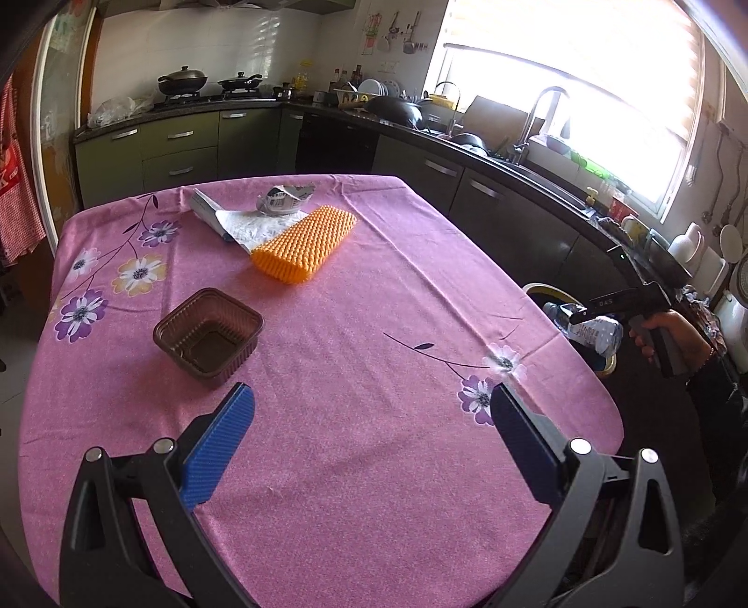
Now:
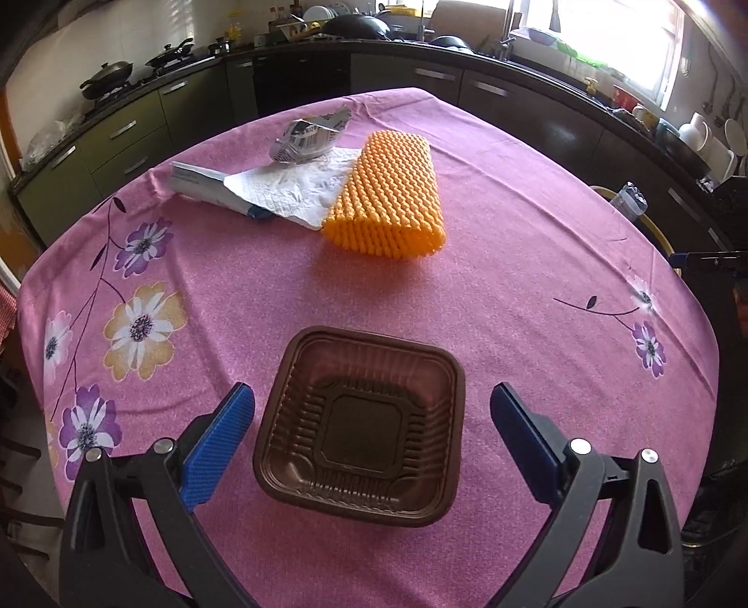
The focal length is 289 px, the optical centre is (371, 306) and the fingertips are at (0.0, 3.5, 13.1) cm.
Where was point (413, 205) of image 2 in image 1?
[305, 253]
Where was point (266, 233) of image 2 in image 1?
[226, 250]
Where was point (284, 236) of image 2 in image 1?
[234, 254]
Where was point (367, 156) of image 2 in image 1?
[304, 220]
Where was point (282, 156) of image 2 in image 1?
[262, 208]
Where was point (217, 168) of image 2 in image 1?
[220, 202]
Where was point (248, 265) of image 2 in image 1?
[208, 263]
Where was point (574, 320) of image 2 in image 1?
[392, 350]
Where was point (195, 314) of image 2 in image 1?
[170, 276]
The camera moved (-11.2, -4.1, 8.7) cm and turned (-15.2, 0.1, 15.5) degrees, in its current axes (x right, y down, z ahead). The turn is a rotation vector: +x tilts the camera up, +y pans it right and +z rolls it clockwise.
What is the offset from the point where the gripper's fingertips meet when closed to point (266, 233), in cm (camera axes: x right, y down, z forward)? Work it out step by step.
Match in image 1: (226, 250)
Lens distortion: too large to triangulate
Depth by eye ≈ 18.2 cm
Right of the camera ≈ -7.1 cm
Down from the camera ≈ -5.0 cm
Offset = (right, down, depth) - fingertips = (-7.1, -5.0, 18.2) - (0.0, 3.5, 13.1) = (-7.1, -8.5, 5.1) cm
Would closing now pinch that exact spot? no
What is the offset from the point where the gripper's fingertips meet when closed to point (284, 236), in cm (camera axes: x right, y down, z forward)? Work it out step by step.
Match in image 1: (234, 254)
Lens distortion: too large to triangulate
Depth by eye ≈ 18.1 cm
Right of the camera ≈ -5.8 cm
Down from the camera ≈ -4.7 cm
Offset = (right, down, depth) - fingertips = (-5.8, -4.7, 18.1) - (0.0, 3.5, 13.1) = (-5.8, -8.2, 5.0) cm
Would closing now pinch that exact spot? no
